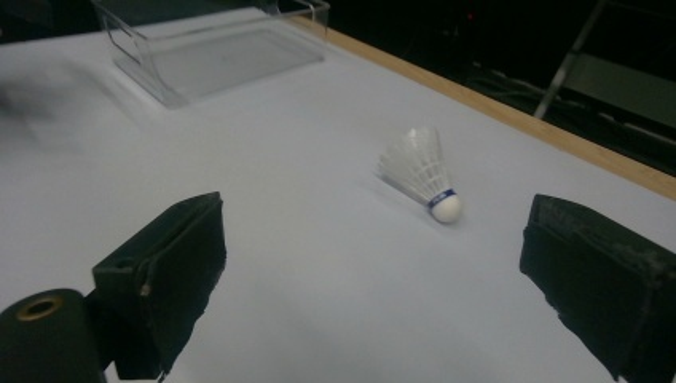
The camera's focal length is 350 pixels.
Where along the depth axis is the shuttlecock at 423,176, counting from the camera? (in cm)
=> roughly 29.4 cm
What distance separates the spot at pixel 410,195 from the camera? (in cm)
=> roughly 31.8 cm
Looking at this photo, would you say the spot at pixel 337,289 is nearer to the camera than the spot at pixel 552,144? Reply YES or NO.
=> YES
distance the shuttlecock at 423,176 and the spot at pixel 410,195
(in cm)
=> roughly 2.9 cm
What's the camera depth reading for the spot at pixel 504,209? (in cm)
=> roughly 31.9 cm
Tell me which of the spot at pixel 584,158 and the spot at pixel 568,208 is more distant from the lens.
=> the spot at pixel 584,158
